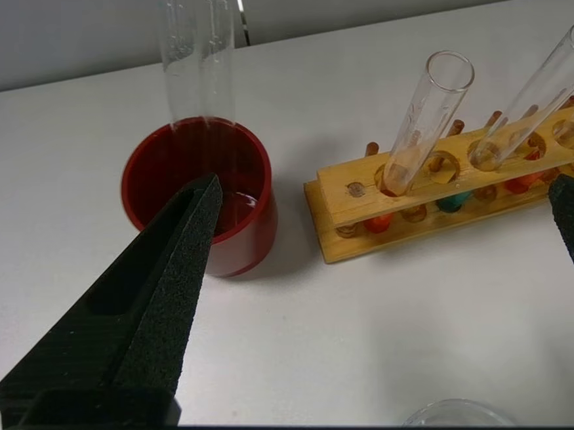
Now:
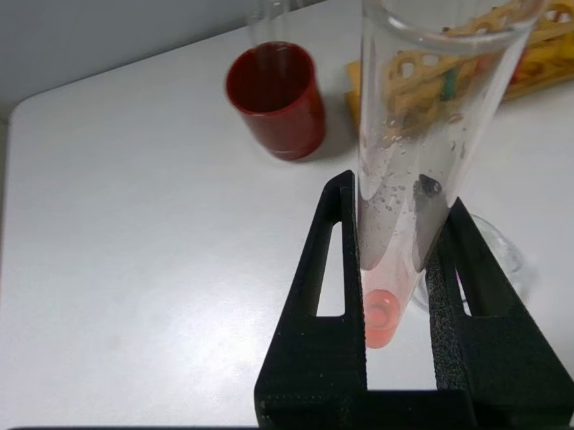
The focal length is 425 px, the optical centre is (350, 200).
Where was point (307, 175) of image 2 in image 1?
[246, 301]
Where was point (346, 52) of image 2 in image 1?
[307, 117]
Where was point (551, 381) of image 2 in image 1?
on the gripper
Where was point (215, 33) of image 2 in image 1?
[123, 66]
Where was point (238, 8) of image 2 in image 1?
[159, 38]
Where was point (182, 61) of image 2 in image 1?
[68, 103]
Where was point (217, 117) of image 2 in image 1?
[114, 197]
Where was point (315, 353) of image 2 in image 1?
on the gripper
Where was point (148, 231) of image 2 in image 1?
out of view
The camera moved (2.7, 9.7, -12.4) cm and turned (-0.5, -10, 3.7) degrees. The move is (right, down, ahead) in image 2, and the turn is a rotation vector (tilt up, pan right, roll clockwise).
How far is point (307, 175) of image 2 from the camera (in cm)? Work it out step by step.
Match in image 1: (246, 301)
Lens distortion: small
Without the rotation = (246, 301) rotated by (0.5, 10, -3.7) degrees = (329, 299)
Parallax in y = 299 − 175 = 124 px
Pixels from centre = 299 − 200 = 99 px
Depth = (focal length × move down − pixels from centre × move ahead) / parallax = (425 × 9.7 − 99 × (-12.4)) / 124 = (4122.5 − (-1227.6)) / 124 = 5350.1 / 124 = 43.1 cm
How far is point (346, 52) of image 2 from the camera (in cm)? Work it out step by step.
Match in image 1: (307, 117)
Lens distortion: small
Without the rotation = (307, 117) rotated by (0.5, 10, -3.7) degrees = (376, 114)
Parallax in y = 114 − 52 = 62 px
Pixels from centre = 114 − 200 = -86 px
Depth = (focal length × move down − pixels from centre × move ahead) / parallax = (425 × 9.7 − (-86) × (-12.4)) / 62 = (4122.5 − 1066.4) / 62 = 3056.1 / 62 = 49.3 cm
